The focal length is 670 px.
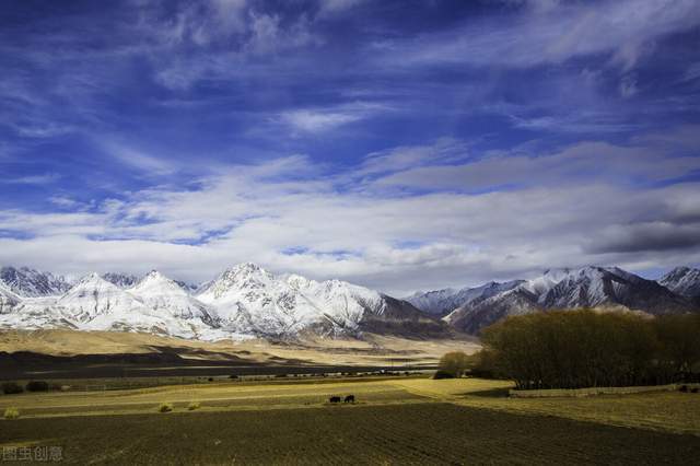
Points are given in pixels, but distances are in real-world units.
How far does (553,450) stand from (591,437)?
6312 mm

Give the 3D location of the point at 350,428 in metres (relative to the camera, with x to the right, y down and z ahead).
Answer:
(0.04, 14.87, 51.22)

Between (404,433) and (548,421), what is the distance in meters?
12.4

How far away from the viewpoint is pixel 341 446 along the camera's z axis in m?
40.4

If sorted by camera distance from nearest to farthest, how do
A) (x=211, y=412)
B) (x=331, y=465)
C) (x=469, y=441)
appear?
(x=331, y=465) → (x=469, y=441) → (x=211, y=412)

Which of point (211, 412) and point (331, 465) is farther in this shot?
point (211, 412)

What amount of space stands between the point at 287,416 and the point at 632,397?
3867cm

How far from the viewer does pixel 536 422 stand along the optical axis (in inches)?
1981

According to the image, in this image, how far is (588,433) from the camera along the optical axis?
1667 inches

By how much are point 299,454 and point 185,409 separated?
44.0 meters

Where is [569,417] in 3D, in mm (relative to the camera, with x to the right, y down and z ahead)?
(17358, 14588, 53219)

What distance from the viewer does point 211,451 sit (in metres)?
40.3

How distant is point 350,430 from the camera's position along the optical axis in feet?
163

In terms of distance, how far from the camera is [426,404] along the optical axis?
74875 mm

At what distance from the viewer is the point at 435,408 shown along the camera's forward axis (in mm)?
67750

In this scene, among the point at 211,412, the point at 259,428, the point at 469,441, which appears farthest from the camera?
the point at 211,412

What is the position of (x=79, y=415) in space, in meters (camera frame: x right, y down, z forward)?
(-29.47, 19.82, 73.19)

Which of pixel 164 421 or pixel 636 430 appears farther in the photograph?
pixel 164 421

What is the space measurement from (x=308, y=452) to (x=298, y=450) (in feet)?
4.25

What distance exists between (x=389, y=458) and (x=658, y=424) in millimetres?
21834

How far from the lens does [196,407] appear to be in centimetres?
7862

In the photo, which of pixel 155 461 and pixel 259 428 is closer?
pixel 155 461

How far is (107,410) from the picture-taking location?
79.6 metres
